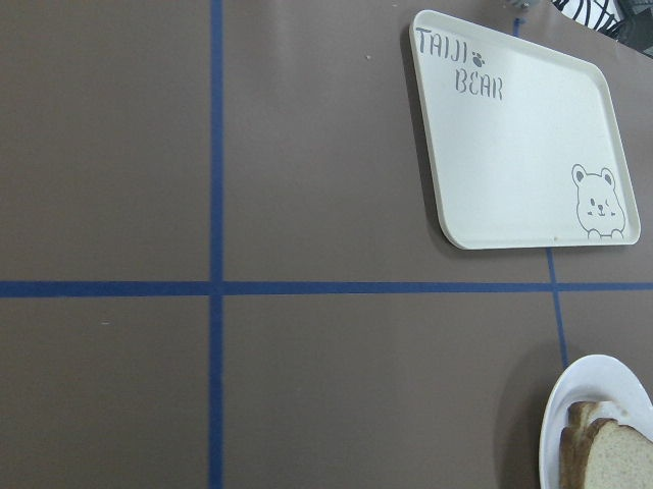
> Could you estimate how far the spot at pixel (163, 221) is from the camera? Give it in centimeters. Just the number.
31.0
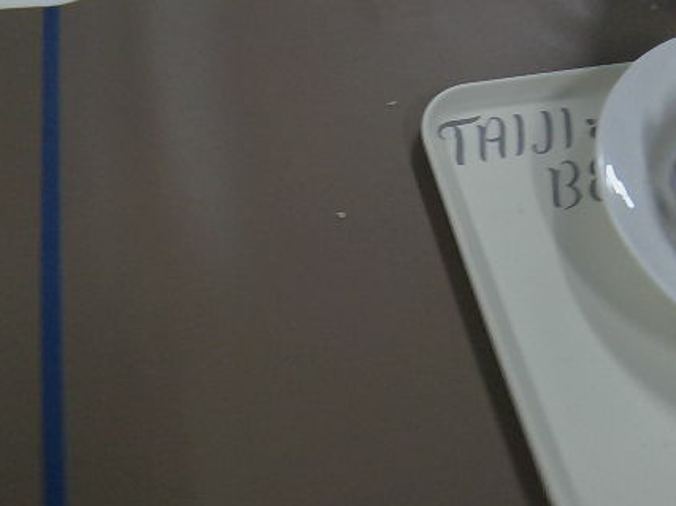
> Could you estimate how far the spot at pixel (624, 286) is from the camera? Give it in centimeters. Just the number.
36.8
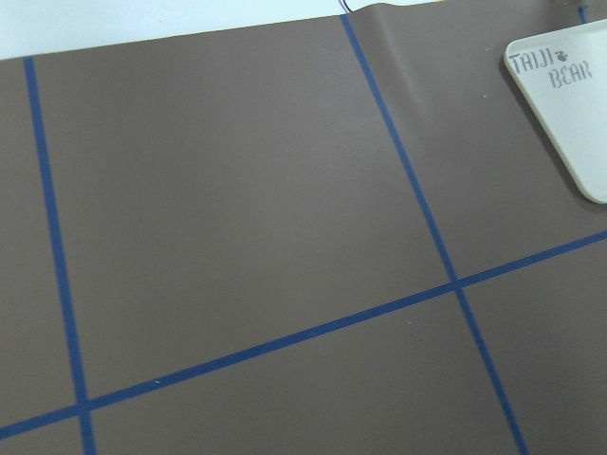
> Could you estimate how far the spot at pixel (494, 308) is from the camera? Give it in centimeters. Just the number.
51.9
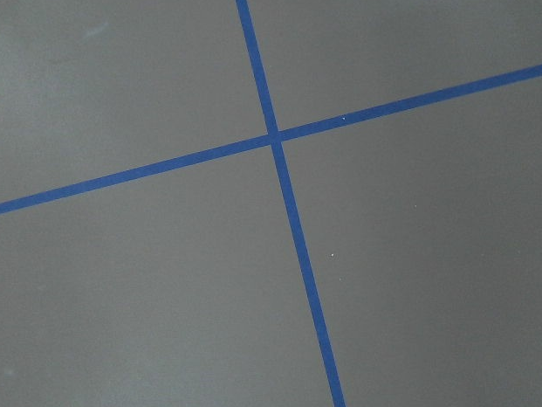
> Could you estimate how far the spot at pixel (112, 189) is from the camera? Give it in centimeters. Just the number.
39.3
